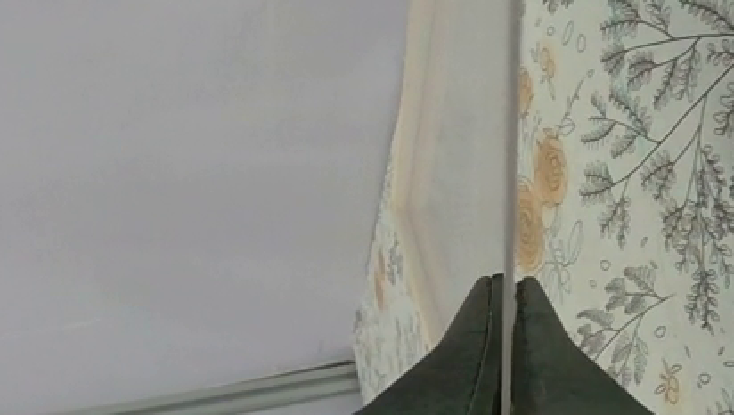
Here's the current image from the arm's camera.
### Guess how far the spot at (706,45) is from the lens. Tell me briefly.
It's roughly 18 cm from the lens.

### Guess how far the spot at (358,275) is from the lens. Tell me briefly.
It's roughly 75 cm from the lens.

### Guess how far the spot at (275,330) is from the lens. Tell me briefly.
It's roughly 83 cm from the lens.

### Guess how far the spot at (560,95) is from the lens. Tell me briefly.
It's roughly 27 cm from the lens.

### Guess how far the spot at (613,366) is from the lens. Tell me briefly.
It's roughly 25 cm from the lens.

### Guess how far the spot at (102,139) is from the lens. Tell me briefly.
It's roughly 52 cm from the lens.

